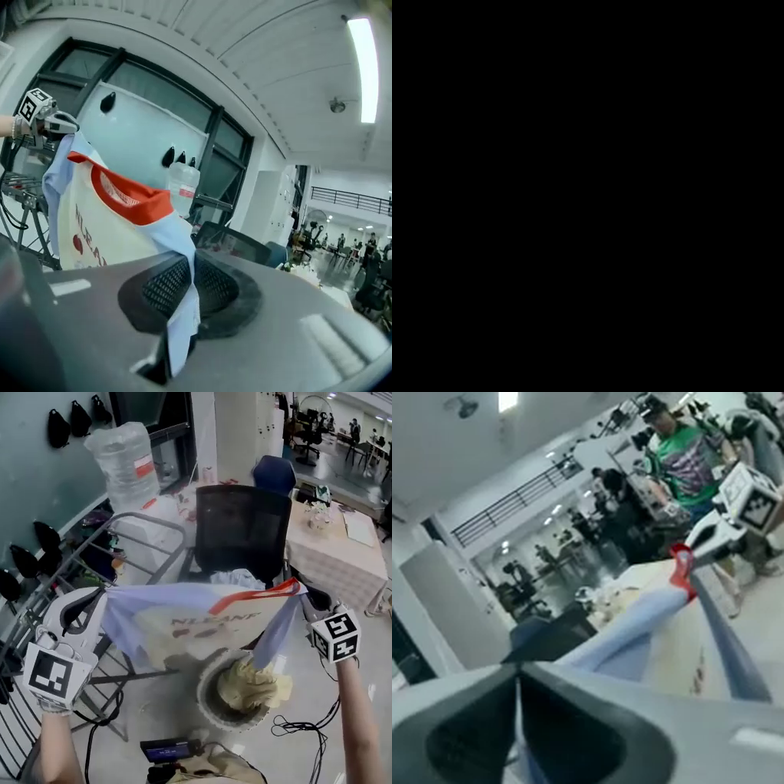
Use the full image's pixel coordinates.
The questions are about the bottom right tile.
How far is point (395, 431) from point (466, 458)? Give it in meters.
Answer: Around 1.285 m.
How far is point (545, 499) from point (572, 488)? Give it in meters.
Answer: Around 0.547 m.
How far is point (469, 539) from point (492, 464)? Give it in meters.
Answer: Around 1.333 m.
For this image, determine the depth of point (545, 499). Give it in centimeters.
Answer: Somewhere near 393.0 cm.
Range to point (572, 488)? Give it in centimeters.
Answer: It's 407.8 cm away.
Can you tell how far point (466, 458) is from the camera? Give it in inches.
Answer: It's roughly 102.5 in from the lens.
